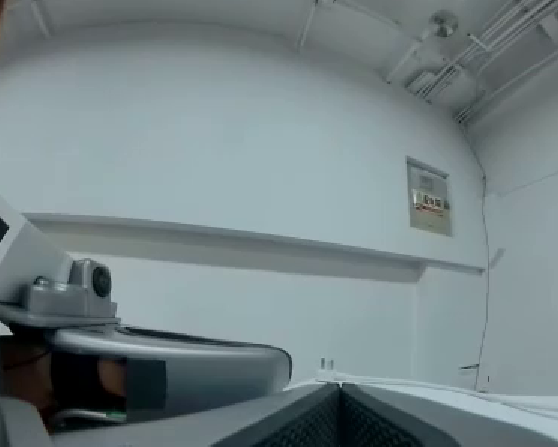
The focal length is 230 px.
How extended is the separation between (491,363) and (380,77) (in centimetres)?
253.2

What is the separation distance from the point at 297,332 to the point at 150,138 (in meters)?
1.297

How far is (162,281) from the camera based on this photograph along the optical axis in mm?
1117

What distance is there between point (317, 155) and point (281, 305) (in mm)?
873

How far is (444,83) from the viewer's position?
61.14 inches

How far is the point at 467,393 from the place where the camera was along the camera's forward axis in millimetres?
185

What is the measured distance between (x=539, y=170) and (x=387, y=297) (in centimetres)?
156.2

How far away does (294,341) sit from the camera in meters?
1.099

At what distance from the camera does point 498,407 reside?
0.421ft

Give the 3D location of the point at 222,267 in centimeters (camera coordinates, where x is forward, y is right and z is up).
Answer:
(118.1, -29.5, -22.0)

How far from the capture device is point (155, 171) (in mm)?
1154

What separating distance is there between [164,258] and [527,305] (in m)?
2.292

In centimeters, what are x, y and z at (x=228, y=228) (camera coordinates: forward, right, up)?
(111.7, -23.9, -2.2)

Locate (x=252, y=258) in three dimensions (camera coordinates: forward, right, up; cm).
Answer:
(121.7, -14.2, -18.2)

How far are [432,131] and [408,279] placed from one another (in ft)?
4.350

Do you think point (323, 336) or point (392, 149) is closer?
point (323, 336)

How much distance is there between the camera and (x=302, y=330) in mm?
1122

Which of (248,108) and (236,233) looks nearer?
(236,233)

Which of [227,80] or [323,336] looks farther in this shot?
[227,80]

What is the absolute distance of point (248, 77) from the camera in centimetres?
144.2

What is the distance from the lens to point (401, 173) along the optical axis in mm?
1410
